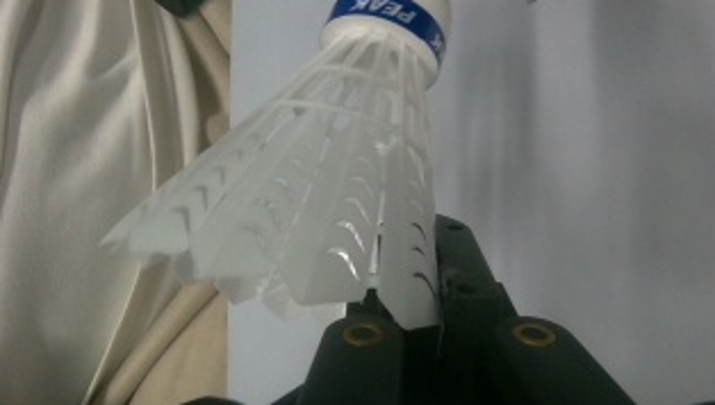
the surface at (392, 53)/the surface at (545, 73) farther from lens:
the surface at (545, 73)
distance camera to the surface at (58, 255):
229 mm
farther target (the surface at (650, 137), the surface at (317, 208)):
the surface at (650, 137)
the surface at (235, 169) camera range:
72 mm
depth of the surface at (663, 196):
163 mm
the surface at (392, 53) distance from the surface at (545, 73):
119 mm
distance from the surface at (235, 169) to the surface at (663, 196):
151 mm
